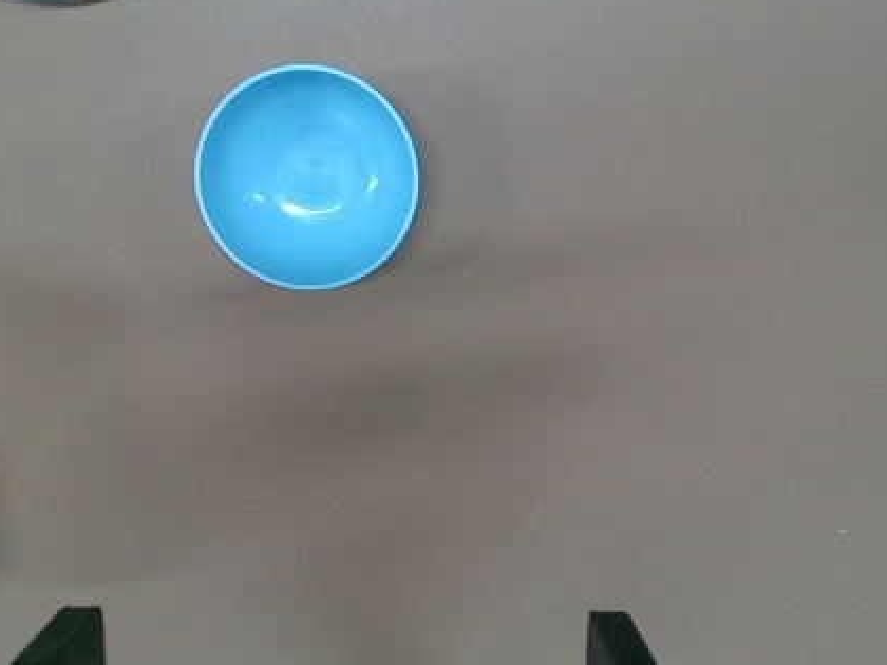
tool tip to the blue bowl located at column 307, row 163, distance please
Approx. 39.7 cm

